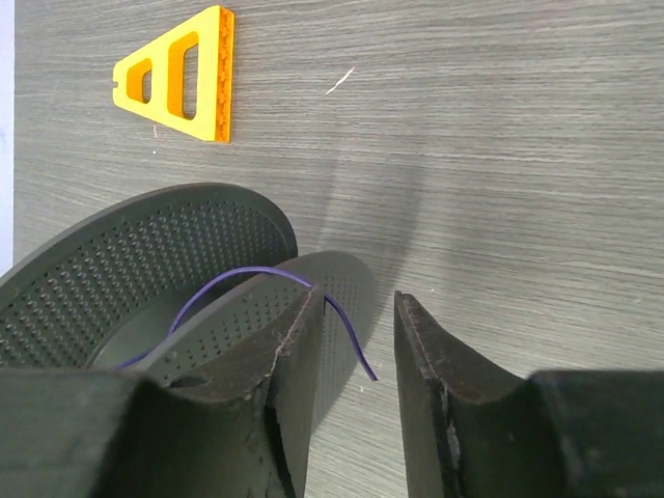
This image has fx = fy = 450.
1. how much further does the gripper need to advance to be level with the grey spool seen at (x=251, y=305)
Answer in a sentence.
The approach depth from the fingertips to the grey spool seen at (x=251, y=305) is about 0.016 metres.
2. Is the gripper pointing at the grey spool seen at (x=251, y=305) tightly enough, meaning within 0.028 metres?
No
